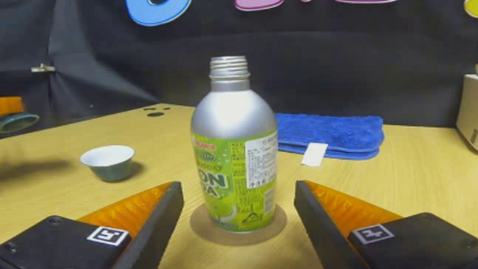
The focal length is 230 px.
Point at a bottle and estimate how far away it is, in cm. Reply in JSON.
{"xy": [233, 145], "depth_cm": 14.8}
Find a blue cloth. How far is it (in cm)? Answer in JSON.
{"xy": [330, 134], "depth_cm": 37.2}
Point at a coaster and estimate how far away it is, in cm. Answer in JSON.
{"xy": [241, 238], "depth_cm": 17.8}
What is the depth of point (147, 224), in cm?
8.7
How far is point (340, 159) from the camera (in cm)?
32.4
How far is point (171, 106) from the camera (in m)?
0.708
